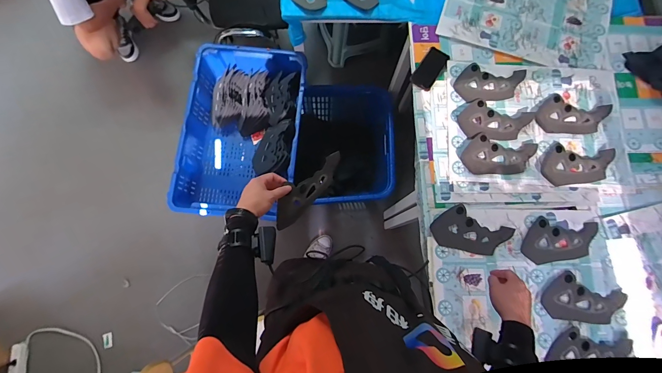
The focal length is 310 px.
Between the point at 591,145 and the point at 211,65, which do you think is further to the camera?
the point at 211,65

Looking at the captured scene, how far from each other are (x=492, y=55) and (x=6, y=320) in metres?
2.480

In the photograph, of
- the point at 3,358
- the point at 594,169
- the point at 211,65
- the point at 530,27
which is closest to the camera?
the point at 594,169

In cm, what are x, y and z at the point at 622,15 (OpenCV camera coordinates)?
(109.8, -64.5, 116.6)

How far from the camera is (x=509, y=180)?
0.945 m

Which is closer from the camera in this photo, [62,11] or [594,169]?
[594,169]

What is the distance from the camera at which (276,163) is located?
1220mm

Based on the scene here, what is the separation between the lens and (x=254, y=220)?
2.027 ft

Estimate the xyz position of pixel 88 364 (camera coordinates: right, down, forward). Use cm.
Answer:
(-118.3, 86.9, 150.9)

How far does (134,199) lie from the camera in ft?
5.530

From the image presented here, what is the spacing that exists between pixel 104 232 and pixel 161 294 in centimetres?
44.5

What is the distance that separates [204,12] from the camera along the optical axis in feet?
4.588

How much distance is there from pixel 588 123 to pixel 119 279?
7.012 ft

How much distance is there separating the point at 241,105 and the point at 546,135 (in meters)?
1.109

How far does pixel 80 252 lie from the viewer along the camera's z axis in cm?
160.4

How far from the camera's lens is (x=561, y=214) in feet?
3.088

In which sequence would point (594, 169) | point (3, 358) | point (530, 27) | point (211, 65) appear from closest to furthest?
point (594, 169)
point (530, 27)
point (211, 65)
point (3, 358)

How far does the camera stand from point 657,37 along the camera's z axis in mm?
1182

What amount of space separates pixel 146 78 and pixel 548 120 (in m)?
2.009

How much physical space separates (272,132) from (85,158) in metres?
1.179

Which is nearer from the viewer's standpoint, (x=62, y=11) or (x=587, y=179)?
(x=587, y=179)

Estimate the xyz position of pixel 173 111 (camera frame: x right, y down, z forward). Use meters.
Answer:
(-0.921, -0.439, 1.802)

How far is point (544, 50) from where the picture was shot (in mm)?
1061
